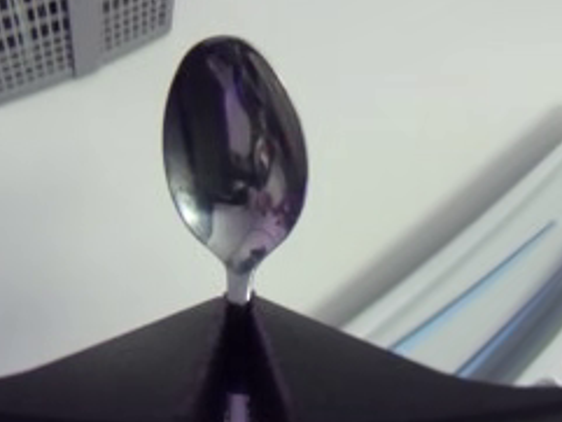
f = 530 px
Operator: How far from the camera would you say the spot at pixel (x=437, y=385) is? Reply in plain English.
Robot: The spot at pixel (x=437, y=385) has a depth from the camera of 5.2 centimetres.
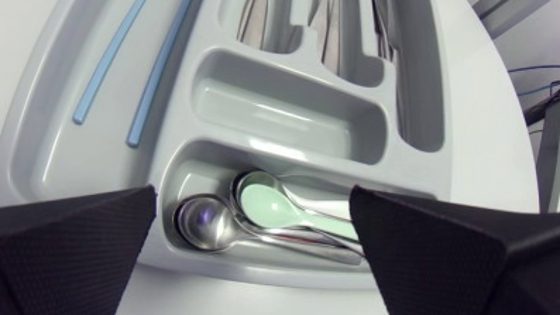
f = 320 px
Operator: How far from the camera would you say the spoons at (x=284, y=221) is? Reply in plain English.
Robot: The spoons at (x=284, y=221) has a depth from the camera of 18.8 centimetres.
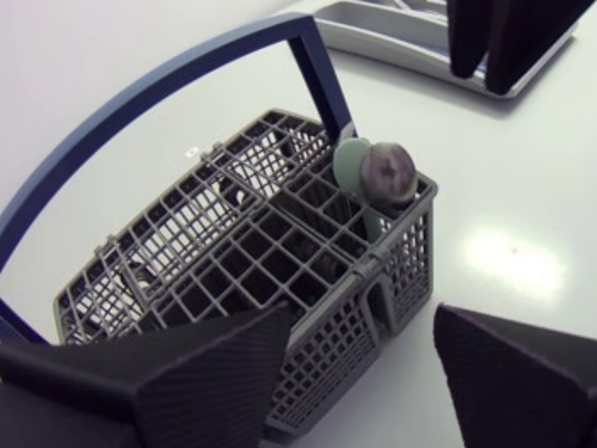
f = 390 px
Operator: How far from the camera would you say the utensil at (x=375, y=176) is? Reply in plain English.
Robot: The utensil at (x=375, y=176) has a depth from the camera of 18.1 centimetres.
